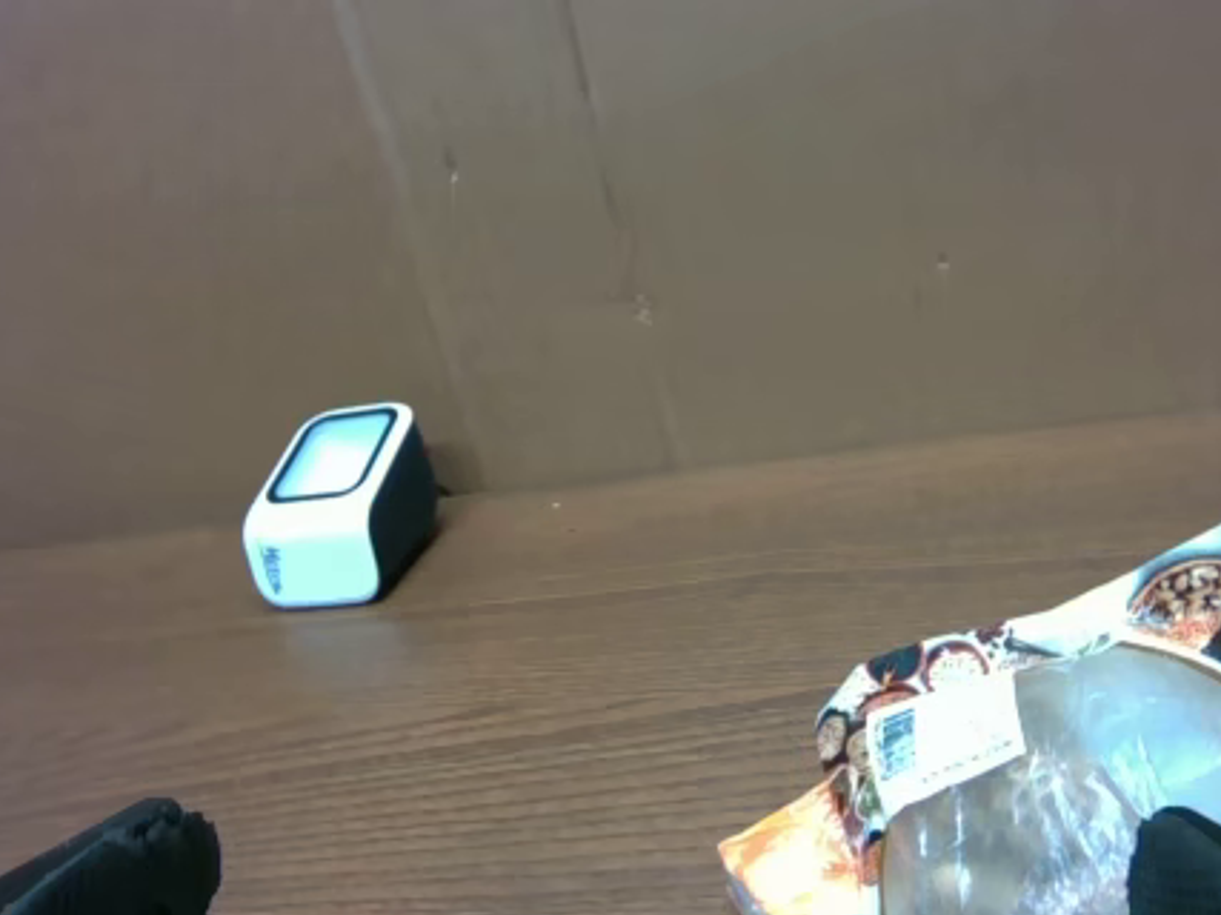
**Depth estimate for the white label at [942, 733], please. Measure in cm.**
I'd estimate 26.6 centimetres.

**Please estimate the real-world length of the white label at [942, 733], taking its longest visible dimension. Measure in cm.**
4.6 centimetres end to end.

